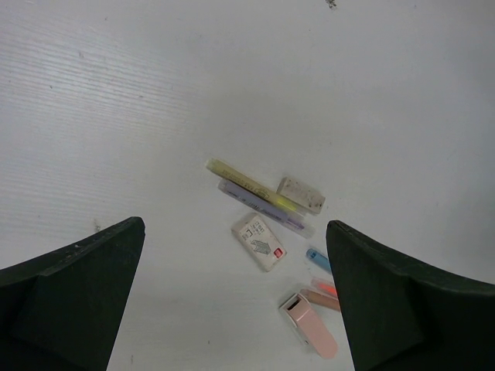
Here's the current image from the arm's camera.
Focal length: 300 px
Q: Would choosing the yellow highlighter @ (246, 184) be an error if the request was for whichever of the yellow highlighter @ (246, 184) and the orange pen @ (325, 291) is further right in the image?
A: yes
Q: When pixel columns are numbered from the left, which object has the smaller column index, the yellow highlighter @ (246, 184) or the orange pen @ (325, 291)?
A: the yellow highlighter
